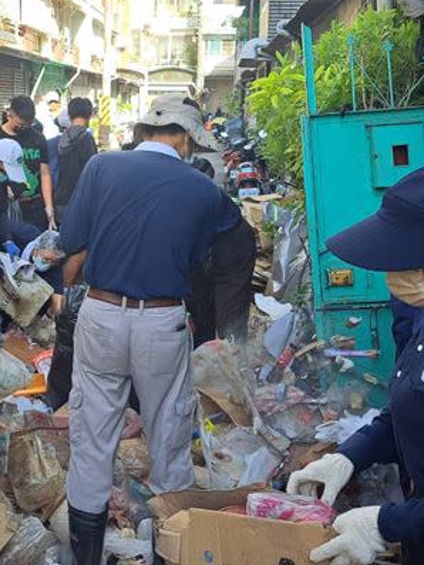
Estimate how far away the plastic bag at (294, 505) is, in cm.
229.5
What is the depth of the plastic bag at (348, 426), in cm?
376.4
